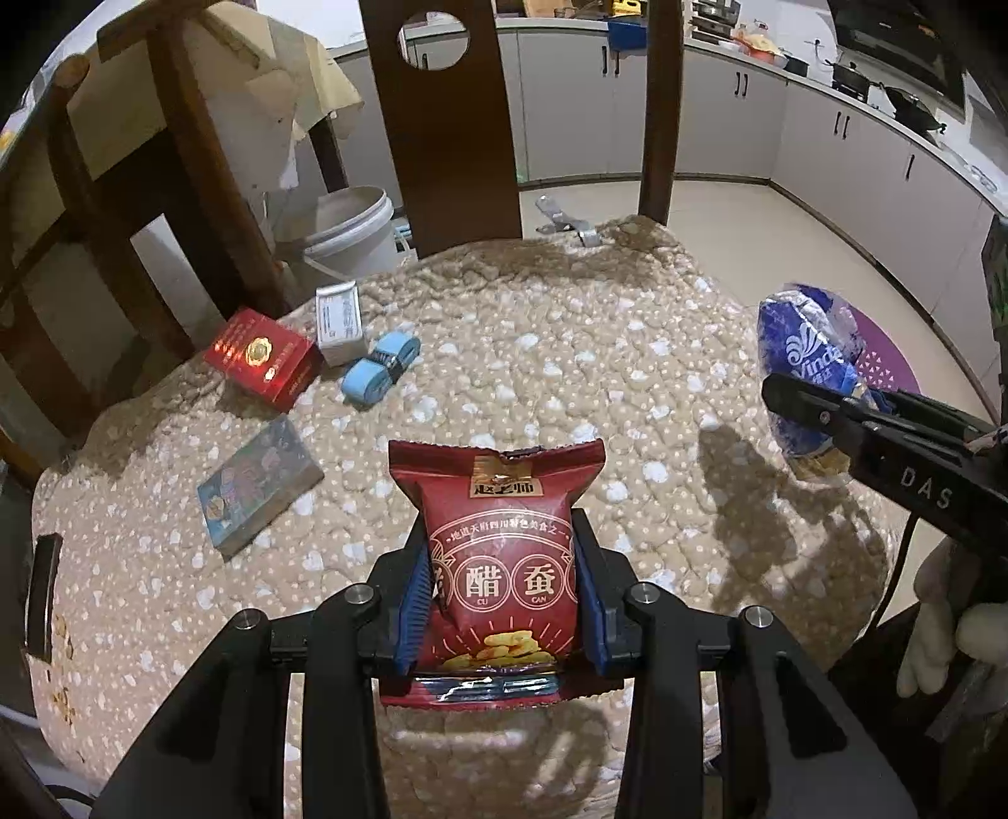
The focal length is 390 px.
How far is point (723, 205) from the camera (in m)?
1.328
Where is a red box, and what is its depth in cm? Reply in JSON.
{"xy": [265, 363], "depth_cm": 24.3}
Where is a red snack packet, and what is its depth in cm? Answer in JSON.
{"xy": [501, 555], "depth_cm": 8.7}
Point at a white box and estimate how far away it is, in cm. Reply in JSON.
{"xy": [341, 322], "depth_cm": 25.5}
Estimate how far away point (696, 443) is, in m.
0.209
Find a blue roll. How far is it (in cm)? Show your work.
Pixel: (380, 366)
Opposite edges: (347, 402), (413, 336)
Size in pixels = √((413 - 347)² + (402 - 336)²) = 93 px
True size ≈ 6.5 cm
Distance from the camera = focal length × true size / size in pixels = 390 × 6.5 / 93 = 27.3 cm
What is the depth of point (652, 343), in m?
0.260
